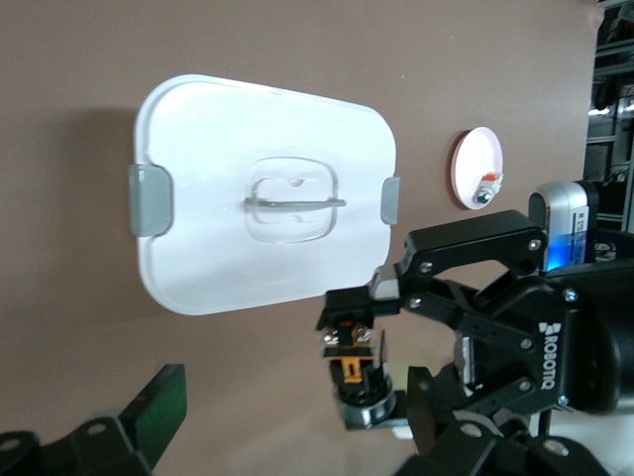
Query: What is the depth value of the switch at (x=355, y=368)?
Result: From the viewpoint of this photo, the switch at (x=355, y=368) is 18.8 cm away.
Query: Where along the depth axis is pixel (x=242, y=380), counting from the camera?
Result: Pixel (x=242, y=380) is at a depth of 61.2 cm.
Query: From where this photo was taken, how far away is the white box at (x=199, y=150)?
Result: Looking through the camera, the white box at (x=199, y=150) is about 36.3 cm away.
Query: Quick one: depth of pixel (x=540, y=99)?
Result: Along the camera's viewing axis, pixel (x=540, y=99) is 102.3 cm out.
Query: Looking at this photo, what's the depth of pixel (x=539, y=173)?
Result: The depth of pixel (x=539, y=173) is 108.3 cm.
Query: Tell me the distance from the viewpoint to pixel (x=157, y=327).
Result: From the lens, pixel (x=157, y=327) is about 51.9 cm away.
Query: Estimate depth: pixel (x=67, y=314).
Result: The distance from the camera to pixel (x=67, y=314) is 45.4 cm.
